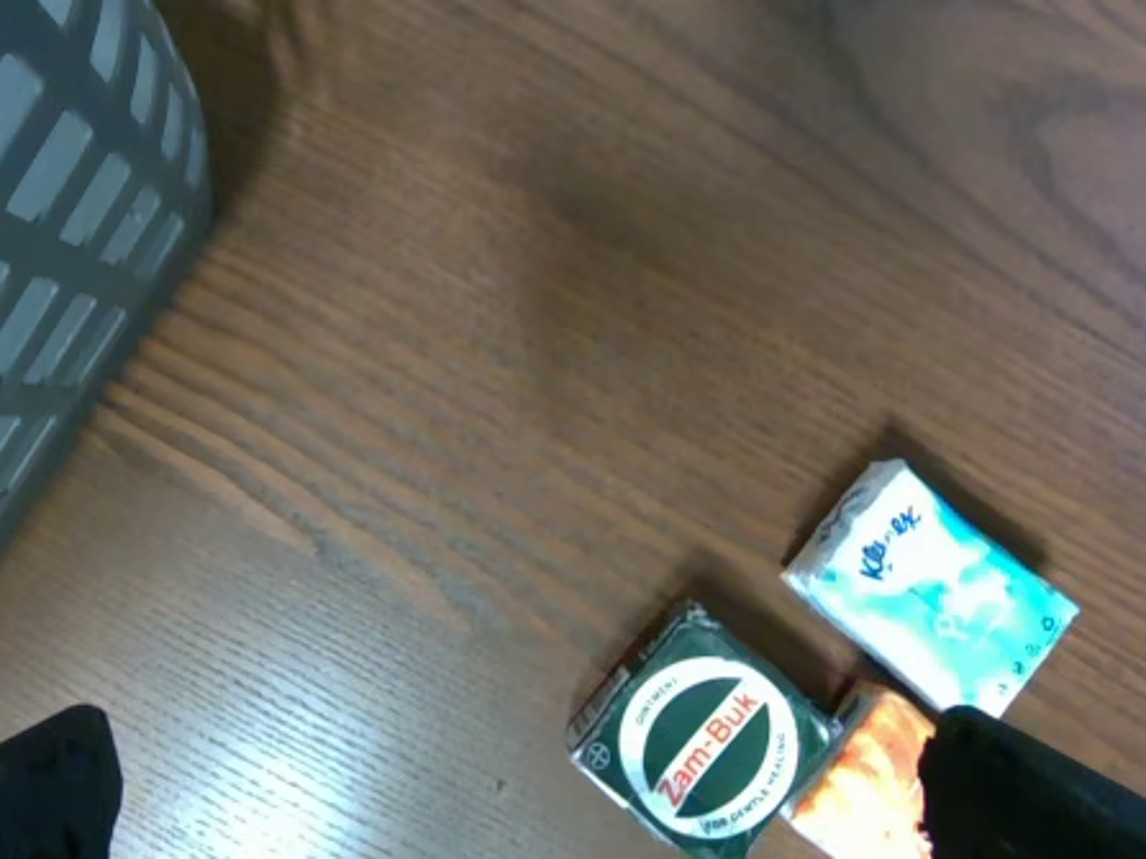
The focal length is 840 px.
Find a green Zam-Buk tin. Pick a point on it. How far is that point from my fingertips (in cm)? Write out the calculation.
Where the fingertips would meet: pixel (505, 758), depth ≈ 9.5 cm
Green Zam-Buk tin: pixel (698, 739), depth ≈ 26.0 cm
Ahead = object depth − fingertip depth = 26.0 − 9.5 = 16.5 cm
Right of the fingertips ≈ 5.9 cm
Down from the fingertips ≈ 5.3 cm
Total distance = √(ahead² + right² + down²) = √(16.5² + 5.9² + 5.3²) = 18.3 cm
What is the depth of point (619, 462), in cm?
28.8
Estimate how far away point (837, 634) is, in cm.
28.8
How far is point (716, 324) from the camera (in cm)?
29.0
